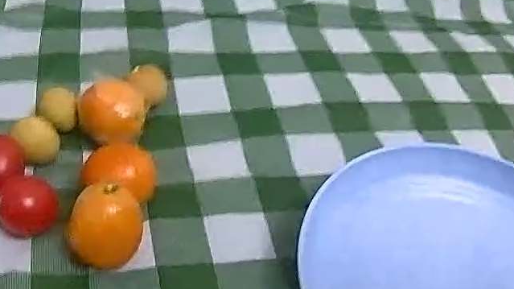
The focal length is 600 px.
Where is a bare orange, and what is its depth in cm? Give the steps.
Pixel: (117, 163)
Edge pixels: (86, 159), (156, 178)
Size in pixels = sqrt((156 - 86)^2 + (178 - 159)^2) = 73 px
True size ≈ 3.7 cm
Depth = focal length * true size / size in pixels = 600 * 3.7 / 73 = 30.4 cm
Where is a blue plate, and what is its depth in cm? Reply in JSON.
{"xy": [461, 236], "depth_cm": 31.4}
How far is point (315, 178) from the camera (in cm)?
34.4
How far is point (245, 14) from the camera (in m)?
0.45
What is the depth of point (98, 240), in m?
0.27
